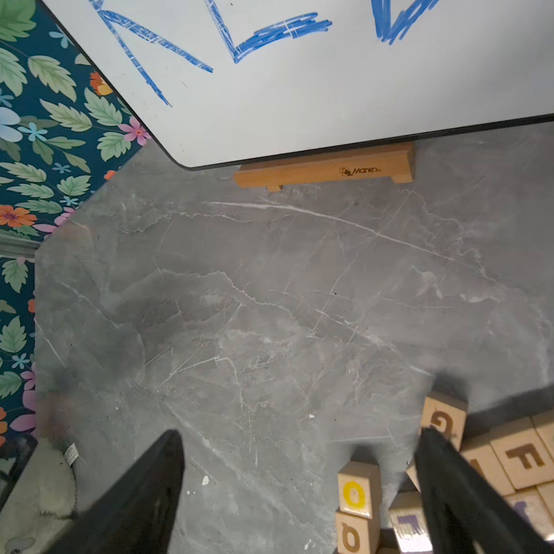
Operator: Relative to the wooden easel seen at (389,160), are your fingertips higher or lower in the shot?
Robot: lower
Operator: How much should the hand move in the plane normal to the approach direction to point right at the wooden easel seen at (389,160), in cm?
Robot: right 7.9 centimetres / up 4.9 centimetres
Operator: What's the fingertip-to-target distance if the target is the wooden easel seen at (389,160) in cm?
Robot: about 22.5 centimetres
